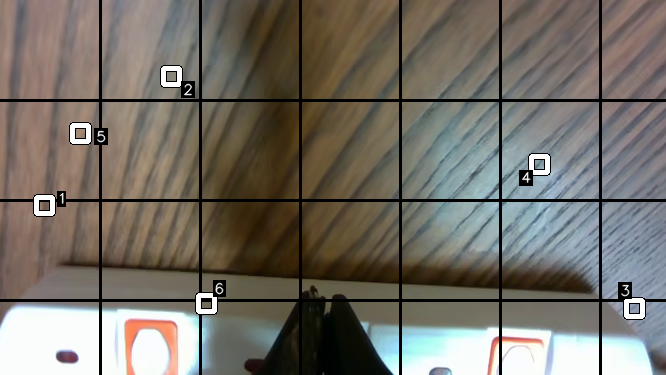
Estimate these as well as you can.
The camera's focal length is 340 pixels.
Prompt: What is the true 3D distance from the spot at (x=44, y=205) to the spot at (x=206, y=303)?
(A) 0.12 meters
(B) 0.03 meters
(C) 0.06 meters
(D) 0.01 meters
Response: (C) 0.06 meters

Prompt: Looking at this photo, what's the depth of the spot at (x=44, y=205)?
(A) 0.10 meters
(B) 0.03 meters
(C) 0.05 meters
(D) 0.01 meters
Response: (A) 0.10 meters

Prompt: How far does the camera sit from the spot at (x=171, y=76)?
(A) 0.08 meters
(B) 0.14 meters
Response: (A) 0.08 meters

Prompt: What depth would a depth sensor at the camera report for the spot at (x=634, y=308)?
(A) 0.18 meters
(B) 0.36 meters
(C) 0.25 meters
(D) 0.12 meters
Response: (D) 0.12 meters

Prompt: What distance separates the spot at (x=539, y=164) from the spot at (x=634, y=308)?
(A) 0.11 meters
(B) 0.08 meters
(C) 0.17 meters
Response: (B) 0.08 meters

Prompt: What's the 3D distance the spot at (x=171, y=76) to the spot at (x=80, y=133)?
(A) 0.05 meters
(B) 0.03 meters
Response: (B) 0.03 meters

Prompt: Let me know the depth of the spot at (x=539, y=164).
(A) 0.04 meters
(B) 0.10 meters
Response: (B) 0.10 meters

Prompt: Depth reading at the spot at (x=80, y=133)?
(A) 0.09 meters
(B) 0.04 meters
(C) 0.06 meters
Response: (A) 0.09 meters

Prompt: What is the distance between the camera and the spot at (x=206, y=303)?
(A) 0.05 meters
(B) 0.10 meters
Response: (B) 0.10 meters

